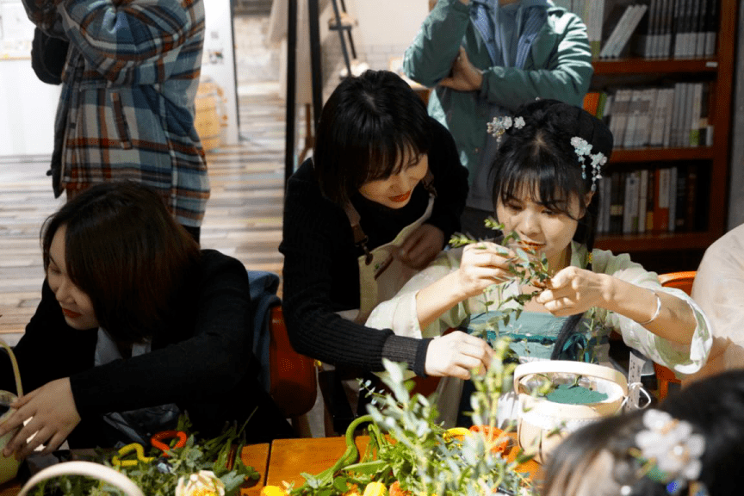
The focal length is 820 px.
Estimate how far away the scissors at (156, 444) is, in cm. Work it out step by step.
Edge pixels: (111, 461), (187, 436)
Actual span across the view ≈ 12.2 cm
Apparent span = √((187 - 111)² + (461 - 436)²) = 80 px
Depth = focal length · actual span / apparent span = 820 · 12.2 / 80 = 125.0 cm
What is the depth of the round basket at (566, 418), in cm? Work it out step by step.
Edge pixels: (514, 391), (627, 391)
Actual span across the view ≈ 16.8 cm
Apparent span = 627 - 514 = 113 px
Depth = focal length · actual span / apparent span = 820 · 16.8 / 113 = 121.9 cm
